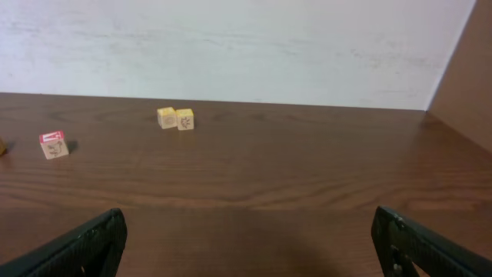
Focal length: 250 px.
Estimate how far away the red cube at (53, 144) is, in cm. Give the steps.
Actual span ≈ 3.7 cm
Endpoints: (50, 133), (57, 157)
Span in pixels = √((57 - 50)² + (157 - 133)²) = 25 px
Depth = focal length × actual span / span in pixels = 250 × 3.7 / 25 = 37.0 cm
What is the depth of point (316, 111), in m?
0.591
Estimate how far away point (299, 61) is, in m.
0.564
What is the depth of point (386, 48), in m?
0.561
